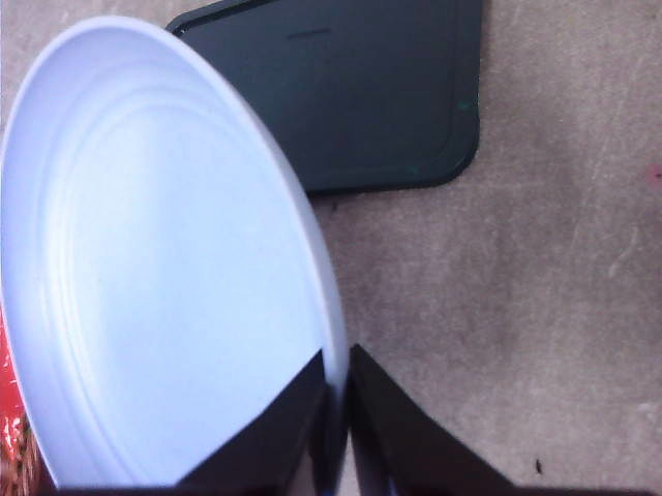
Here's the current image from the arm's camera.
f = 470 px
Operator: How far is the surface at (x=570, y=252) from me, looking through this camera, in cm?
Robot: 20.8 centimetres.
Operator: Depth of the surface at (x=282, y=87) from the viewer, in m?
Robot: 0.311 metres.
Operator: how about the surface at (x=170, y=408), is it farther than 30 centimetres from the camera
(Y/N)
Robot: N.
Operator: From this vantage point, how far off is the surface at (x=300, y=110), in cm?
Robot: 29.9 centimetres.
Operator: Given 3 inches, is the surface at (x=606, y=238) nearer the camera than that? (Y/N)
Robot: N.
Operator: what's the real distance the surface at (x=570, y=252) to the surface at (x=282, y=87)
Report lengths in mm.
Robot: 205 millimetres.
